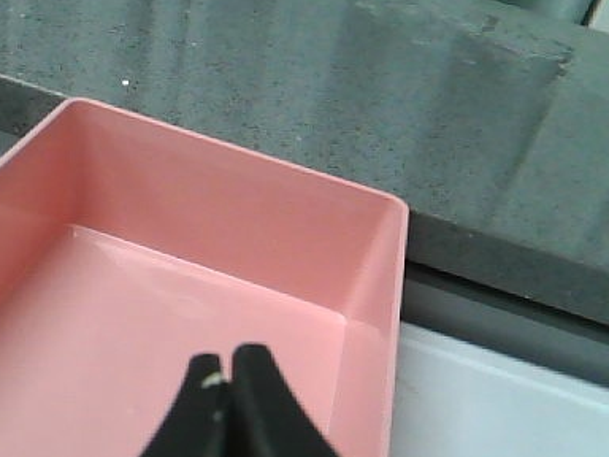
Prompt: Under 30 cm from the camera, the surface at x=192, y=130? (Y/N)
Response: N

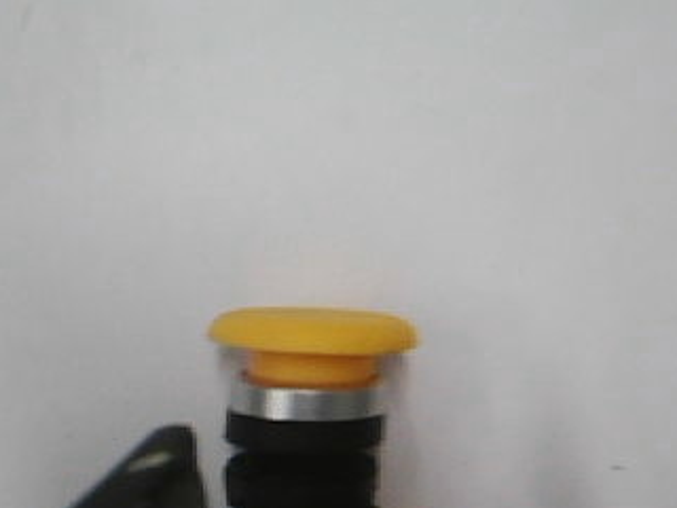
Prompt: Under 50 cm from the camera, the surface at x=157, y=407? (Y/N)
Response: Y

